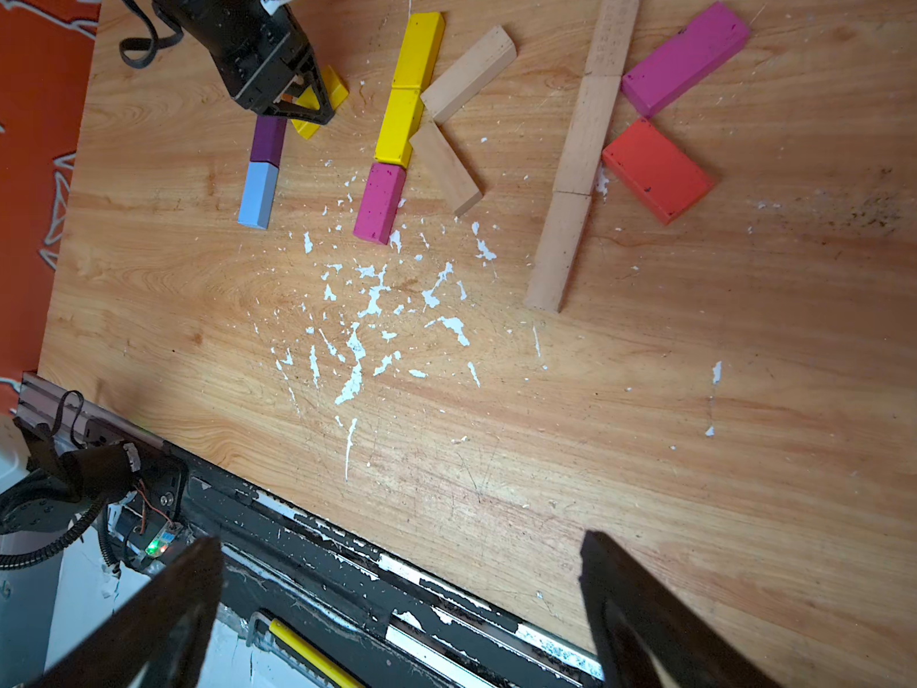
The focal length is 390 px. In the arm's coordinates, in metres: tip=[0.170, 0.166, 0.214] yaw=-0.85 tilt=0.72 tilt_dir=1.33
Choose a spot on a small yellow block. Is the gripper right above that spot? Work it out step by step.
Small yellow block: at (427, 24)
Spot straight below the gripper: (532, 444)
Gap right in the image ≈ -0.073 m
Gap up in the image ≈ 0.318 m
Image right, in the arm's axes = (cos(yaw), sin(yaw)) = (cos(-0.85), sin(-0.85)) = (0.660, -0.751)
Image up, in the arm's axes = (-sin(yaw), cos(yaw)) = (0.751, 0.660)
Move = gap right * image right + gap up * image up = -0.073 * (0.660, -0.751) + 0.318 * (0.751, 0.660) = (0.191, 0.265) m
New position = tip + move = (0.170, 0.166) + (0.191, 0.265) = (0.361, 0.431) m
Distance to move = sqrt(0.191^2 + 0.265^2) = 0.327 m
Lined up (within 0.02 m)? 0.327 >= 0.02, so no
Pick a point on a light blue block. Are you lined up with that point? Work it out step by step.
Light blue block: at (259, 187)
Spot straight below the gripper: (532, 444)
Gap right in the image ≈ -0.257 m
Gap up in the image ≈ 0.222 m
Image right, in the arm's axes = (cos(yaw), sin(yaw)) = (cos(-0.85), sin(-0.85)) = (0.660, -0.751)
Image up, in the arm's axes = (-sin(yaw), cos(yaw)) = (0.751, 0.660)
Move = gap right * image right + gap up * image up = -0.257 * (0.660, -0.751) + 0.222 * (0.751, 0.660) = (-0.003, 0.340) m
New position = tip + move = (0.170, 0.166) + (-0.003, 0.340) = (0.167, 0.506) m
Distance to move = sqrt((-0.003)^2 + 0.340^2) = 0.340 m
Lined up (within 0.02 m)? 0.340 >= 0.02, so no
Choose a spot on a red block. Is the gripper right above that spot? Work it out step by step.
Red block: at (668, 182)
Spot straight below the gripper: (532, 444)
Gap right in the image ≈ 0.087 m
Gap up in the image ≈ 0.157 m
Image right, in the arm's axes = (cos(yaw), sin(yaw)) = (cos(-0.85), sin(-0.85)) = (0.660, -0.751)
Image up, in the arm's axes = (-sin(yaw), cos(yaw)) = (0.751, 0.660)
Move = gap right * image right + gap up * image up = 0.087 * (0.660, -0.751) + 0.157 * (0.751, 0.660) = (0.175, 0.038) m
New position = tip + move = (0.170, 0.166) + (0.175, 0.038) = (0.345, 0.204) m
Distance to move = sqrt(0.175^2 + 0.038^2) = 0.179 m
Lined up (within 0.02 m)? 0.179 >= 0.02, so no
